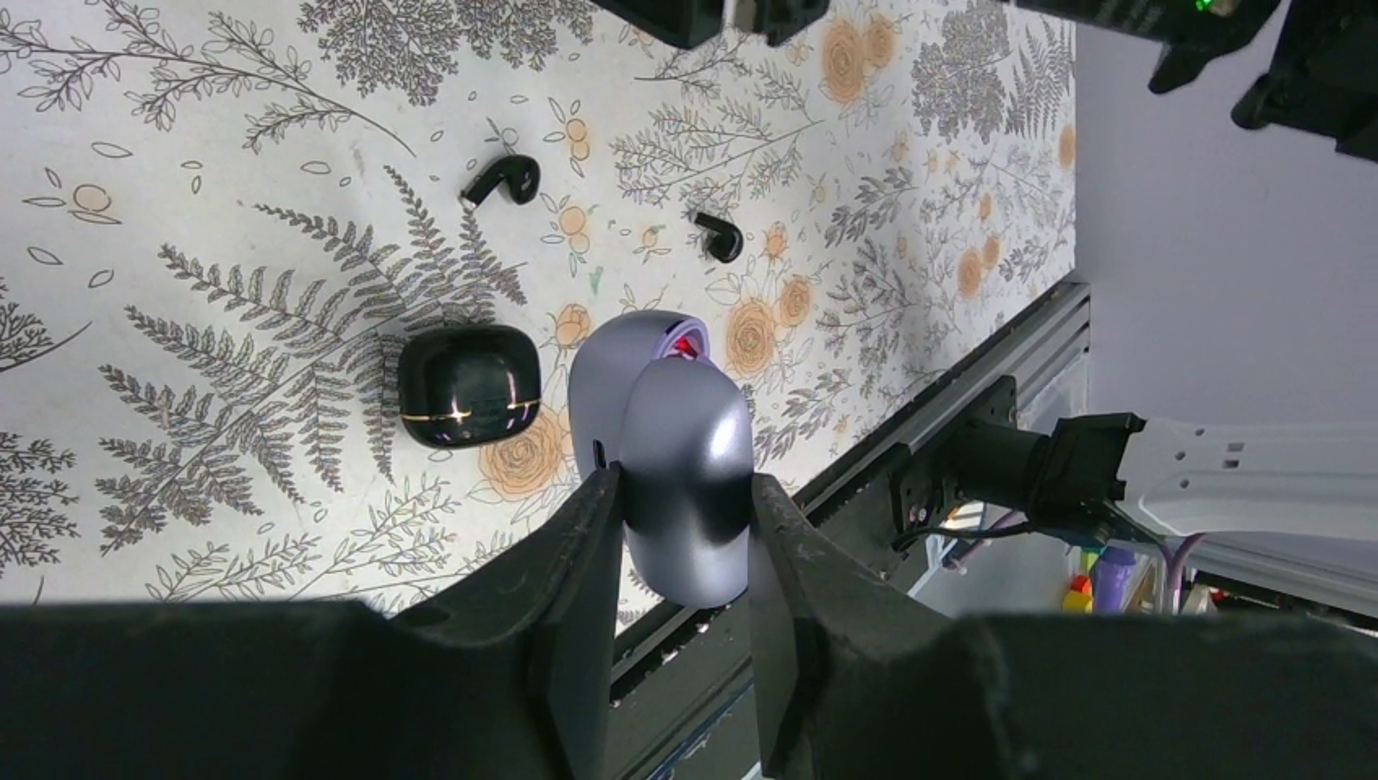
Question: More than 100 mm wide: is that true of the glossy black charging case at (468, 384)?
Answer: no

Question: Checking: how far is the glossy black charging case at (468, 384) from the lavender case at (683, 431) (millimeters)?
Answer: 138 mm

